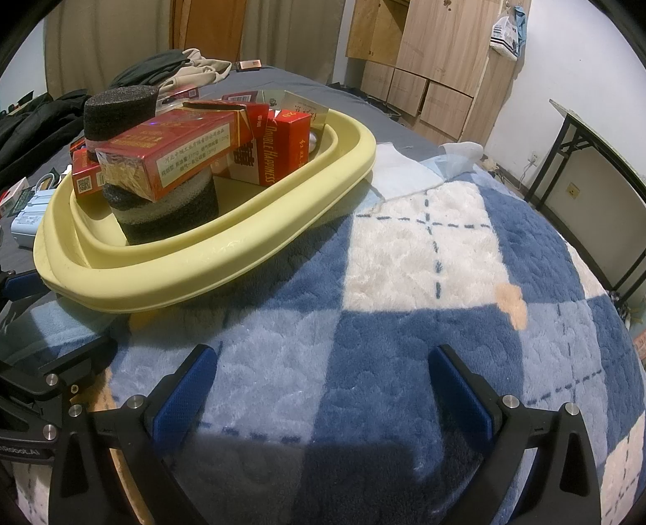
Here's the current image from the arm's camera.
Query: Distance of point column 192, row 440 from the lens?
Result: About 8.0cm.
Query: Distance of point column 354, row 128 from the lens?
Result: About 20.3cm.
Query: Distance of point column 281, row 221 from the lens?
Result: About 11.6cm.
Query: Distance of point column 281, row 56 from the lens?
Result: About 129.7cm.
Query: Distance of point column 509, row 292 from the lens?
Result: About 14.4cm.
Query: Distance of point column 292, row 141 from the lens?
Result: About 16.3cm.
